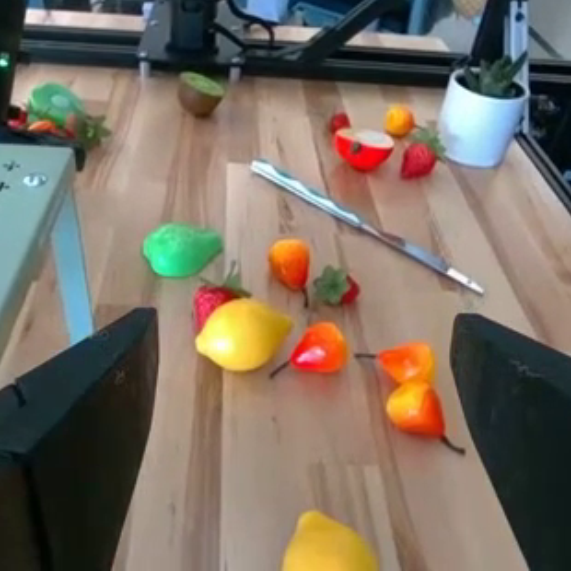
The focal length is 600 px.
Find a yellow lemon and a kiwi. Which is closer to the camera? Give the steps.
Yellow lemon: pixel (244, 332), depth ~ 35.6 cm
Kiwi: pixel (199, 91), depth ~ 61.2 cm
Depths: 35.6 < 61.2
Closer: yellow lemon
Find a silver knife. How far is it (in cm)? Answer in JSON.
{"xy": [260, 166], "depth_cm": 55.1}
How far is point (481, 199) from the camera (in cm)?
55.1
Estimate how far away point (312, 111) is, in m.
0.664
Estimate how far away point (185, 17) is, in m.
0.684
